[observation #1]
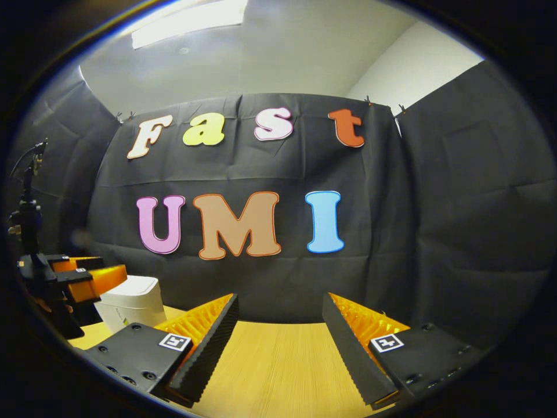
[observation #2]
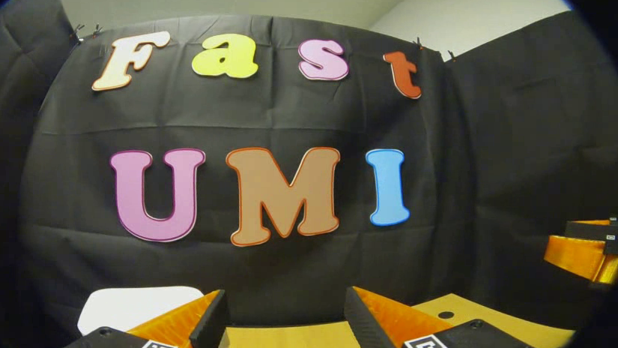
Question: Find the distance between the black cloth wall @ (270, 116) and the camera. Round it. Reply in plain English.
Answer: From where the picture was taken, the black cloth wall @ (270, 116) is about 26 inches away.

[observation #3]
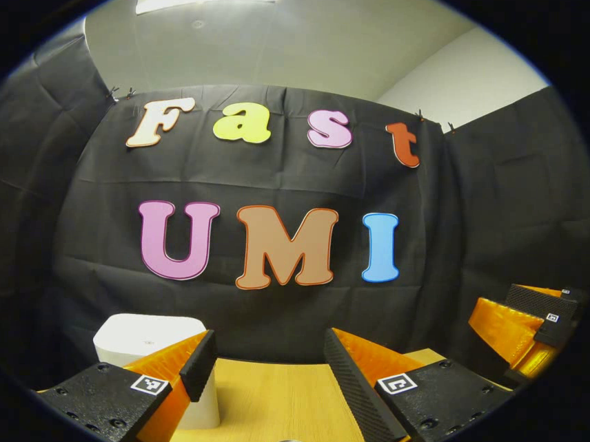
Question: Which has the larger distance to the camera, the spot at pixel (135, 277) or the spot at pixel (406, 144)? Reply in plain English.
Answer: From the camera's viewpoint, the farther of the spot at pixel (135, 277) and the spot at pixel (406, 144) is the spot at pixel (406, 144).

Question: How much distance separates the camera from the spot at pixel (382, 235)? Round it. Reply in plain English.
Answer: The distance between the lens and the spot at pixel (382, 235) is 28 inches.

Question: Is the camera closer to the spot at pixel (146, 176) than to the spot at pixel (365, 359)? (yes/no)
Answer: No

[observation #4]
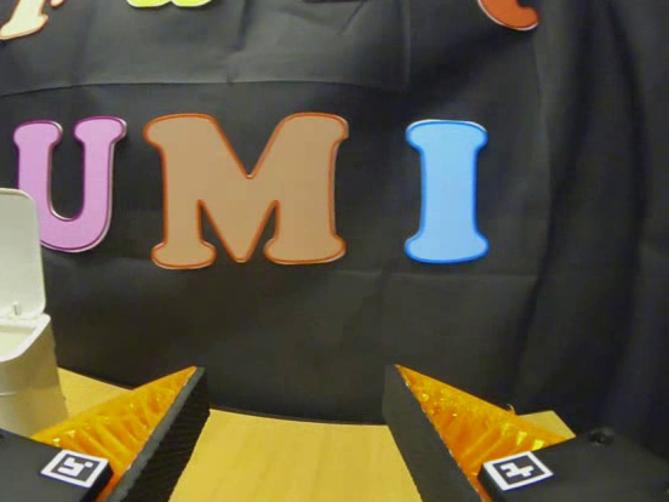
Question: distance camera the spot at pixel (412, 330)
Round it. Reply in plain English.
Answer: Along the camera's viewing axis, the spot at pixel (412, 330) is 28 inches out.

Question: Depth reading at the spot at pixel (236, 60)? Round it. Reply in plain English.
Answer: From the lens, the spot at pixel (236, 60) is about 26 inches away.

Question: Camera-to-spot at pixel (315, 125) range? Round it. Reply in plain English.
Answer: In this image, the depth of the spot at pixel (315, 125) is roughly 26 inches.

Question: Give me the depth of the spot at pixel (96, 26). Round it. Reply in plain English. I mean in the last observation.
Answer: From the lens, the spot at pixel (96, 26) is about 25 inches away.

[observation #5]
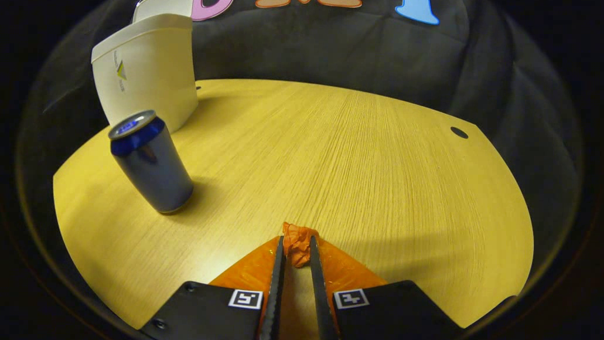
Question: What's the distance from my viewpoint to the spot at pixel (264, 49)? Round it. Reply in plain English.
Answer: The depth of the spot at pixel (264, 49) is 22 inches.

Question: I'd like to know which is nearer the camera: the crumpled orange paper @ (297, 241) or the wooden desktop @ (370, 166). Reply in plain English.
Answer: Of the crumpled orange paper @ (297, 241) and the wooden desktop @ (370, 166), the lower depth value goes to the crumpled orange paper.

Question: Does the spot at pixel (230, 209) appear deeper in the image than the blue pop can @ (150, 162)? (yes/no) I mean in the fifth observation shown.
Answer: Yes

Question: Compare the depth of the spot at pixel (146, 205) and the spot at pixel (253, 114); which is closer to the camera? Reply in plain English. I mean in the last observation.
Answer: Of the spot at pixel (146, 205) and the spot at pixel (253, 114), the shallower in depth is the spot at pixel (146, 205).

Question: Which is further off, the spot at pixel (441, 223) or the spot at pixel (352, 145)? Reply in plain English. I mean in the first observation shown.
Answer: Comparing the spot at pixel (352, 145) and the spot at pixel (441, 223), the more distant object is the spot at pixel (352, 145).

